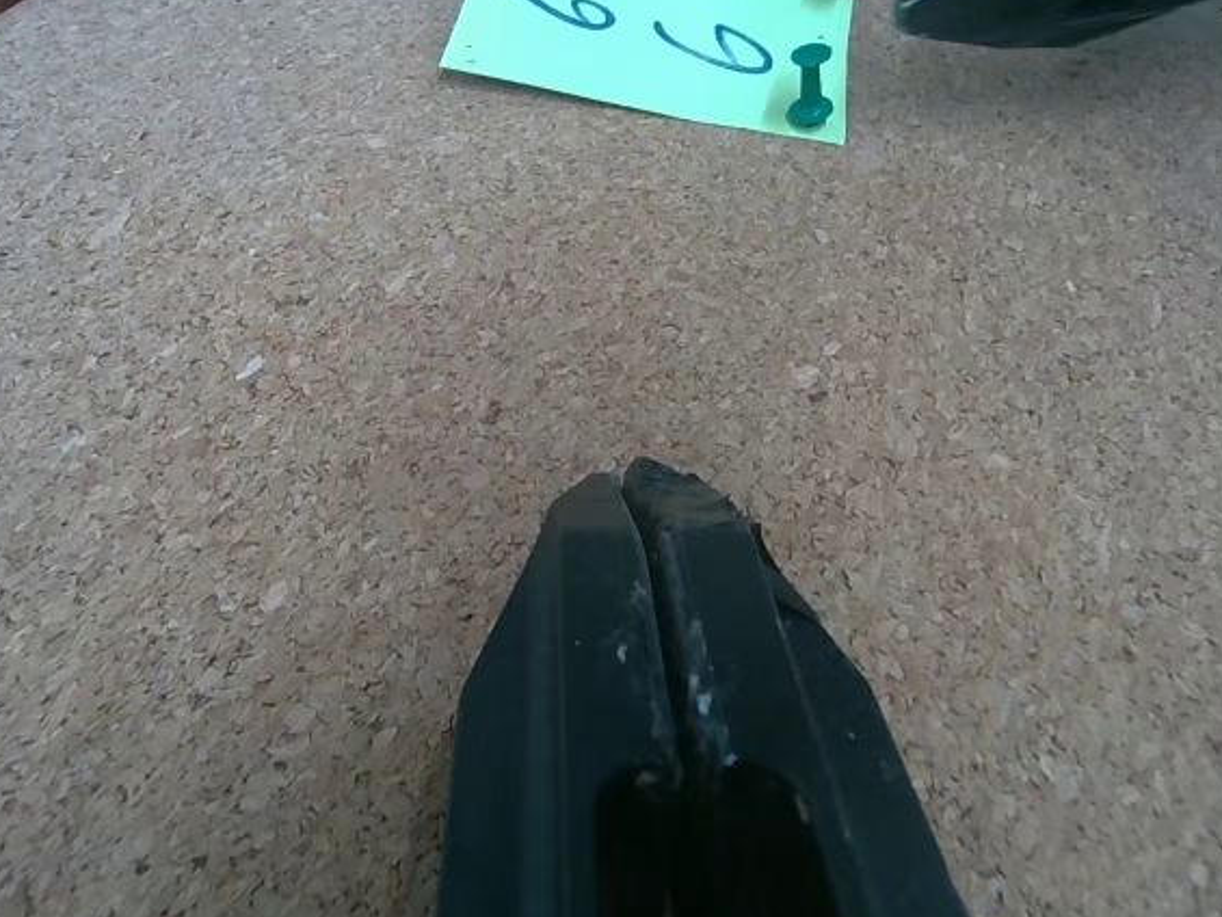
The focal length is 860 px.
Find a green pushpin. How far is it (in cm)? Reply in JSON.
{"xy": [809, 109], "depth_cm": 15.7}
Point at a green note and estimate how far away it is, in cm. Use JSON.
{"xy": [671, 27], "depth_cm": 17.7}
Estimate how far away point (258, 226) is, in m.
0.139
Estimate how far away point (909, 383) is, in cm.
12.1
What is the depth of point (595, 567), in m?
0.075
